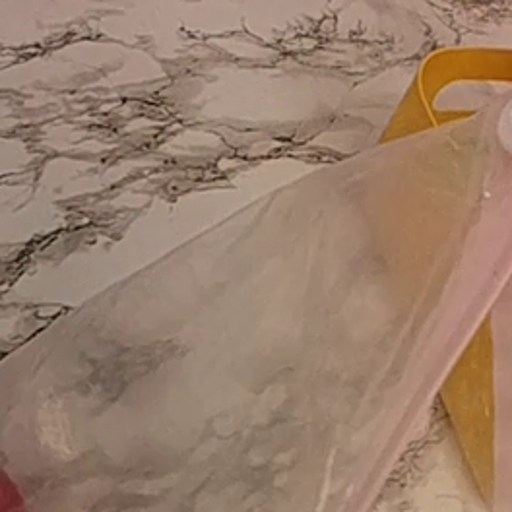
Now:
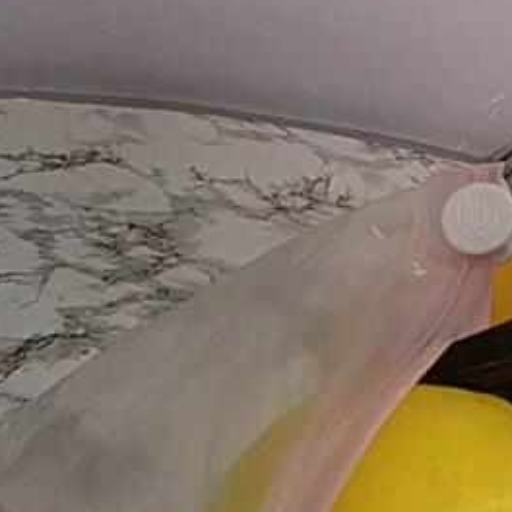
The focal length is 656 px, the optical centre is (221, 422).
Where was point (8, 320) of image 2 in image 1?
[5, 226]
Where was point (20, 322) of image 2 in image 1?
[18, 225]
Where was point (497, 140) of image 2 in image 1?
out of view
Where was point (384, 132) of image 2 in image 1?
out of view
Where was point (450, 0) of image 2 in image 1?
out of view
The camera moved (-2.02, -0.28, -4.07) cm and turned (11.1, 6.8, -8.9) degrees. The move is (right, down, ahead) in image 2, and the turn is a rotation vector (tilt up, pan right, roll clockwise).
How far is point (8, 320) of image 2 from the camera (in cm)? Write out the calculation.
In image 1: (5, 226)
Lens distortion: too large to triangulate
Depth ≈ 40.7 cm
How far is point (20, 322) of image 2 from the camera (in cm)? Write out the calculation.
In image 1: (18, 225)
Lens distortion: too large to triangulate
Depth ≈ 41.0 cm
